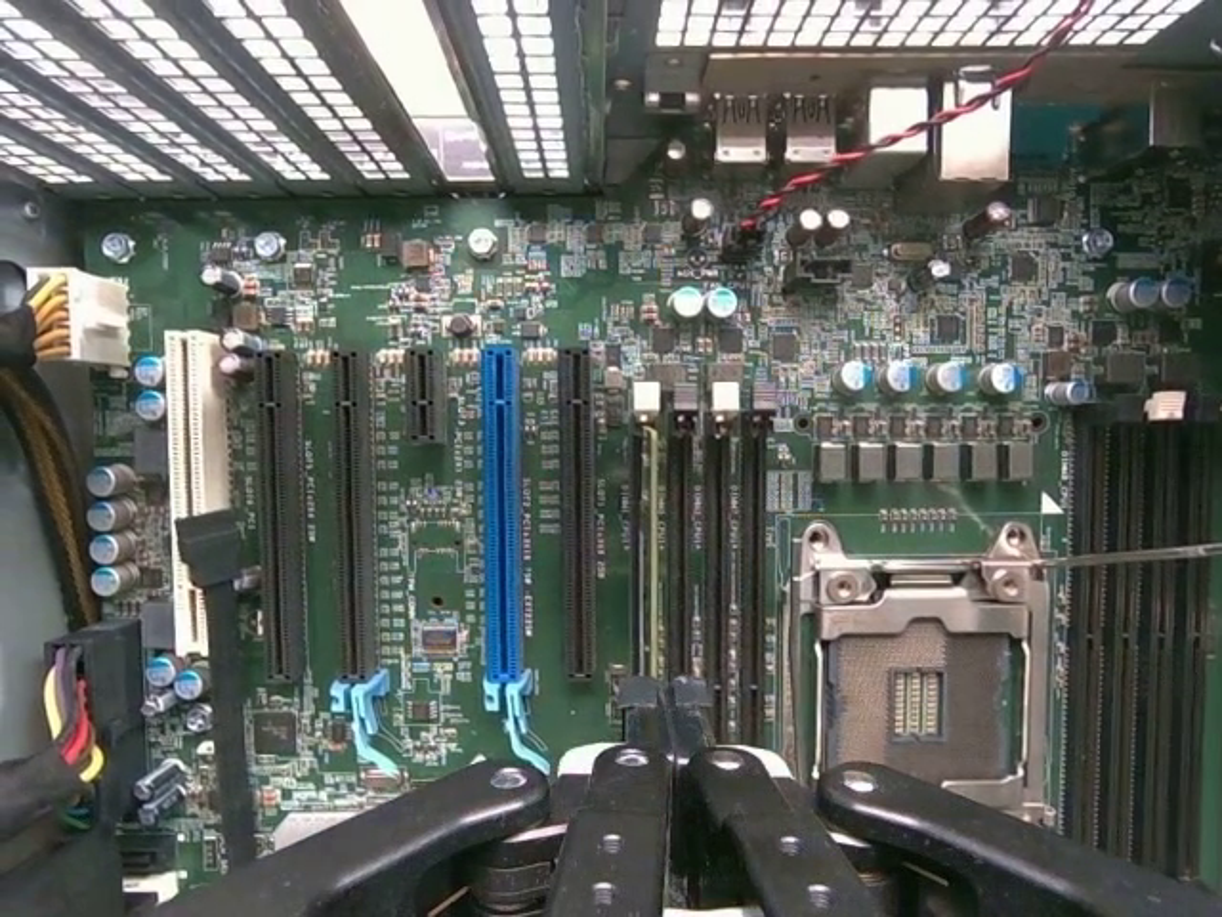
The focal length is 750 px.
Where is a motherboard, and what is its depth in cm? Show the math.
Location: (541, 453)
Endpoints: (96, 549), (1074, 500)
Apparent size = √((1074 − 96)² + (549 − 500)²) = 979 px
Physical size ≈ 27.3 cm
Distance from the camera = focal length × physical size / apparent size = 750 × 27.3 / 979 = 20.9 cm
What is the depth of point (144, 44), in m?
0.12
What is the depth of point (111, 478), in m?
0.20
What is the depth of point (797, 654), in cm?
21.2
